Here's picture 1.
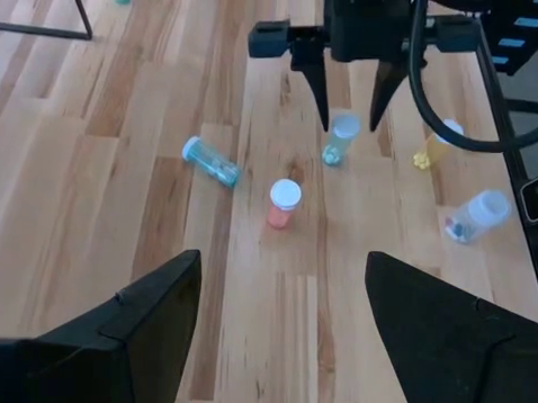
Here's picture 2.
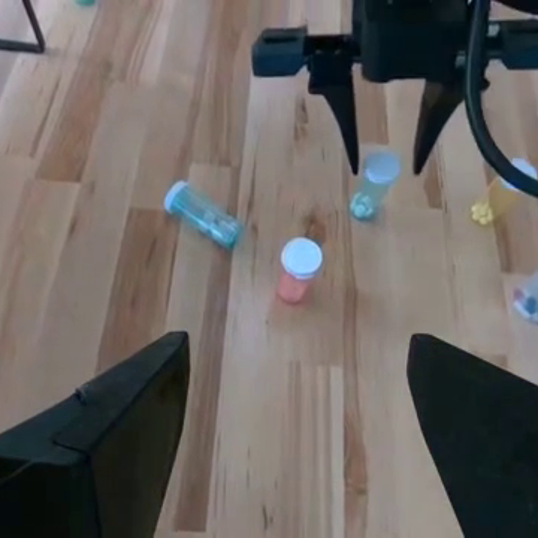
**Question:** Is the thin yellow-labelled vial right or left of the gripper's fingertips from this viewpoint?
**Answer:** Right.

